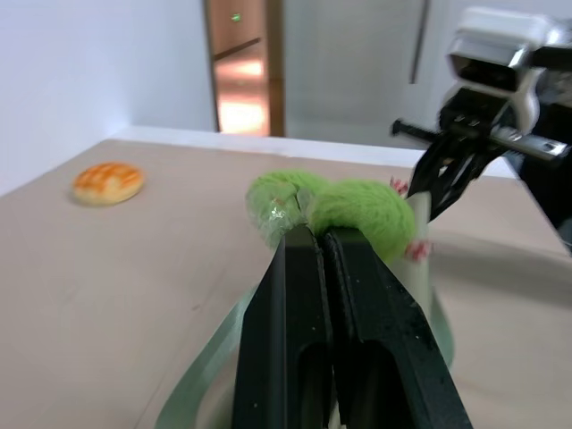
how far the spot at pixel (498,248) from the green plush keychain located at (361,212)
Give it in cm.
39.8 centimetres

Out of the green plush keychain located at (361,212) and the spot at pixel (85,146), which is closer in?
That's the green plush keychain located at (361,212).

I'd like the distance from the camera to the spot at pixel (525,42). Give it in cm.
Depth: 19.0 centimetres.

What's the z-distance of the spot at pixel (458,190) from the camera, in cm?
I'd estimate 22.3 centimetres.

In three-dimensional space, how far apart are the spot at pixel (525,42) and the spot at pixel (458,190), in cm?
They're about 8.9 centimetres apart.

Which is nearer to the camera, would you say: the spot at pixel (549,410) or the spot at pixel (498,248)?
Should be the spot at pixel (549,410).

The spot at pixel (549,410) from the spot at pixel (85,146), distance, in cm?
76.2 centimetres or so.

